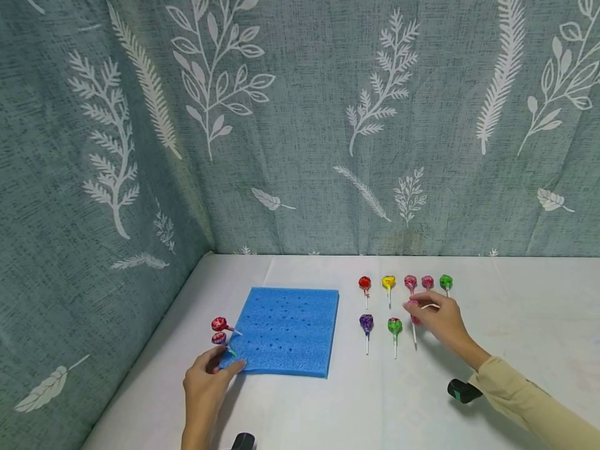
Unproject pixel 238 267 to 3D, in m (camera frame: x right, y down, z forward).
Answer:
(-0.145, 0.113, 0.770)

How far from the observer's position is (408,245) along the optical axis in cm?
69.9

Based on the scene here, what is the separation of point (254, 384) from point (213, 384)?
8.0 cm

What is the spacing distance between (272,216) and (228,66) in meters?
0.34

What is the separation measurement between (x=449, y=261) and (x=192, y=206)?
610 millimetres

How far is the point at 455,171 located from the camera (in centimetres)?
57.7

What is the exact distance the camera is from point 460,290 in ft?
1.96

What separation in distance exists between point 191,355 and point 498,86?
758 millimetres

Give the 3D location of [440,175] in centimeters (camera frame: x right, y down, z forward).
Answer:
(29.0, -11.5, 59.3)

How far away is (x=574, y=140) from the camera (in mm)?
489

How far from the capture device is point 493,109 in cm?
49.4

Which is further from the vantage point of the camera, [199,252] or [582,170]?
[199,252]

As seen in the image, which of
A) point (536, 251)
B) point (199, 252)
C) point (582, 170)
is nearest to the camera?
point (582, 170)

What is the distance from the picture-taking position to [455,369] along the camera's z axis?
473 millimetres

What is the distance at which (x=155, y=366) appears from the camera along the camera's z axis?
0.59 metres

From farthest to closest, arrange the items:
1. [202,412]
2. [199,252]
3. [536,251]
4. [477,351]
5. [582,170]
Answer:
[199,252] → [536,251] → [582,170] → [202,412] → [477,351]

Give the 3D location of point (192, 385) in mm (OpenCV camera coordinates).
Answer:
(-159, 269, 489)

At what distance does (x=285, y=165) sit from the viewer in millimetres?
651

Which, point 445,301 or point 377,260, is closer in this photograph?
point 445,301

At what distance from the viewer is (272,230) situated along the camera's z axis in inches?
29.74

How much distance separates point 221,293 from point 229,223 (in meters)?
0.18

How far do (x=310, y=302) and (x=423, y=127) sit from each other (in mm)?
444

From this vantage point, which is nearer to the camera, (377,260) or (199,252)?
(377,260)
